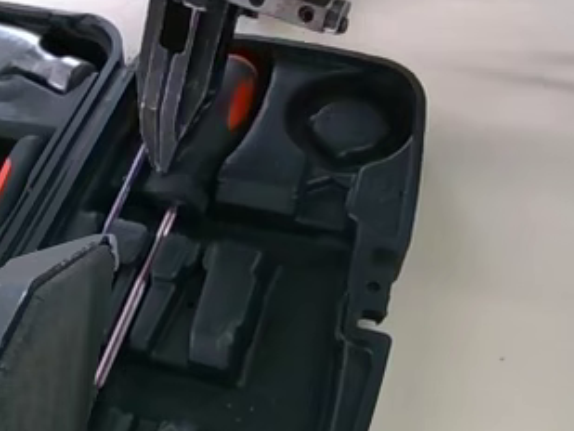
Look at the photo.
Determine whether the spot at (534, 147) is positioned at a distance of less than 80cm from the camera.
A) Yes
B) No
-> A
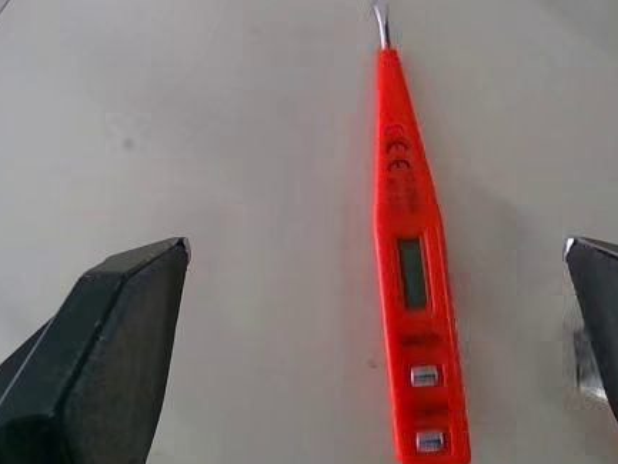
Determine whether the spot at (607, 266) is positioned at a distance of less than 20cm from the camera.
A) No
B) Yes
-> B
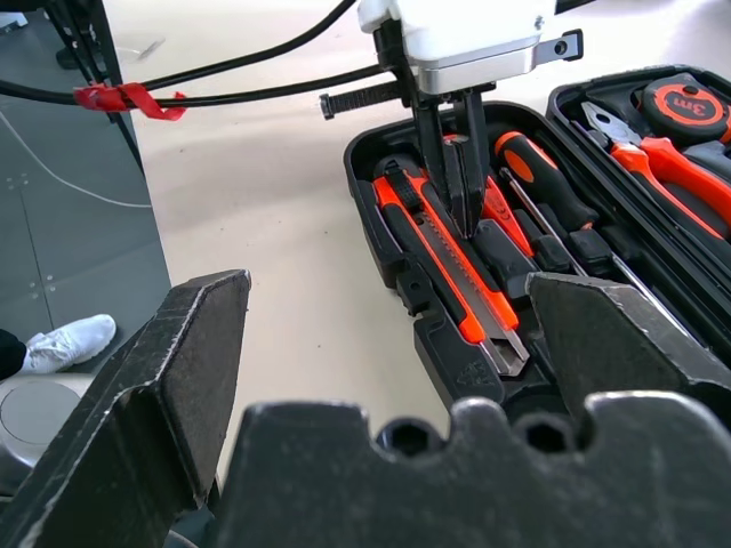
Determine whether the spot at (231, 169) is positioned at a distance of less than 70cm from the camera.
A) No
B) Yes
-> B
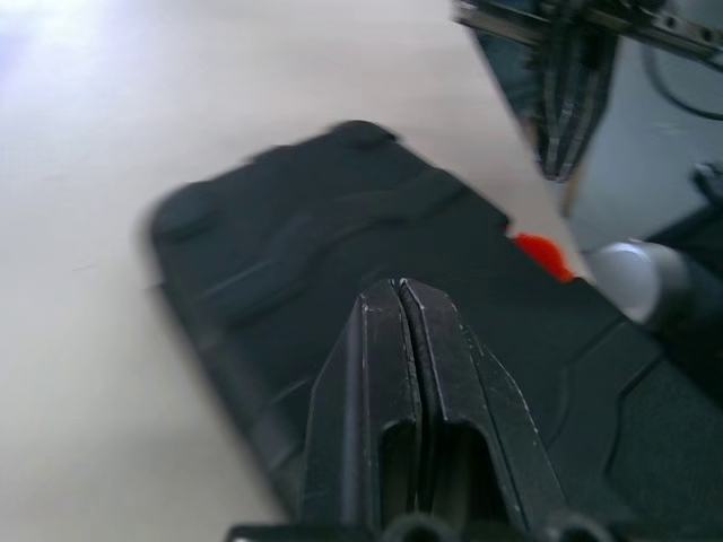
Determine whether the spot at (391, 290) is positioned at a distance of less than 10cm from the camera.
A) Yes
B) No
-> A
